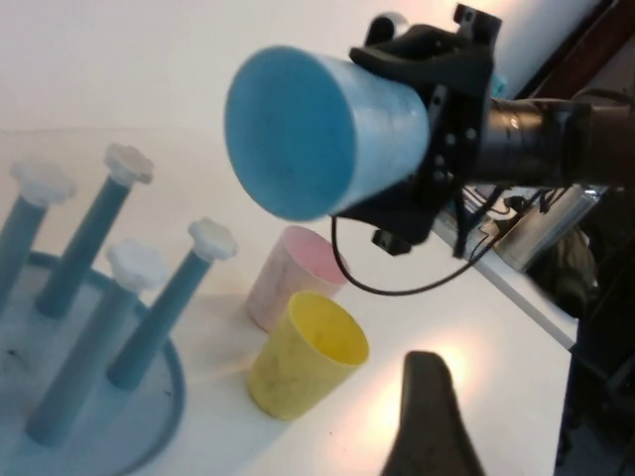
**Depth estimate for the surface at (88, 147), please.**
75.1 centimeters.

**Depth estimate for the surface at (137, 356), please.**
41.5 centimeters.

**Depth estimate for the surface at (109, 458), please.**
39.7 centimeters.

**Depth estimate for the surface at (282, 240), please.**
58.5 centimeters.

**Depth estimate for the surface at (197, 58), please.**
85.8 centimeters.

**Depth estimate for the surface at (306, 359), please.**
46.4 centimeters.

